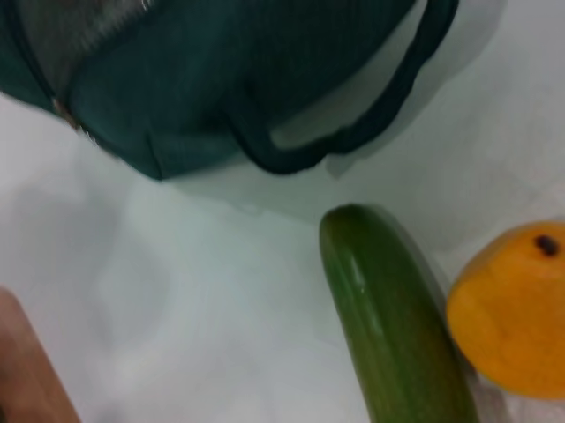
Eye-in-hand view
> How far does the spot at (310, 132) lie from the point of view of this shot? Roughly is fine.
The depth is 35 cm.
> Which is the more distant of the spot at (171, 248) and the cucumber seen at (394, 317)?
Farther: the spot at (171, 248)
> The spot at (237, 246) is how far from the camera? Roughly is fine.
Its depth is about 35 cm.
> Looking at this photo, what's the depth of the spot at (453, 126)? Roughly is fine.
It's 31 cm away.
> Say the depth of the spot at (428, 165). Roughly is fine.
31 cm or so.
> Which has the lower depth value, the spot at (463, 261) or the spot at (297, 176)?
That would be the spot at (463, 261).
